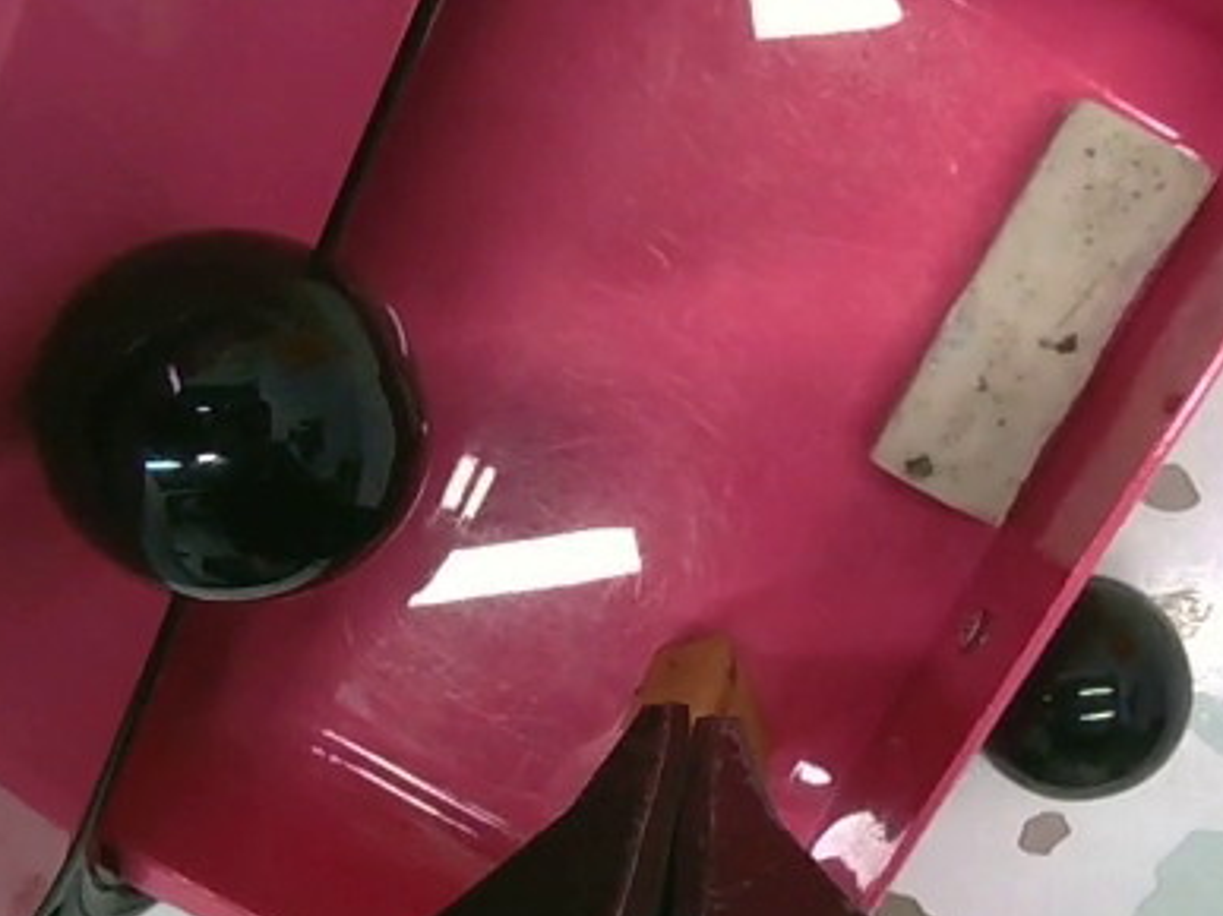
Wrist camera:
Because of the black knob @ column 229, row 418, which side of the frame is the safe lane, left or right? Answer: Right.
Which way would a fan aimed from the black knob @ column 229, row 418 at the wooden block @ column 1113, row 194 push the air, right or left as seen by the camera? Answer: Right.
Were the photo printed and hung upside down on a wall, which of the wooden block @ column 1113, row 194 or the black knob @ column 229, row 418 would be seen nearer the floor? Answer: The wooden block.
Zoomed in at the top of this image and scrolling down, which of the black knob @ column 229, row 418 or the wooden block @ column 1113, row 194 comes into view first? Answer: The wooden block.
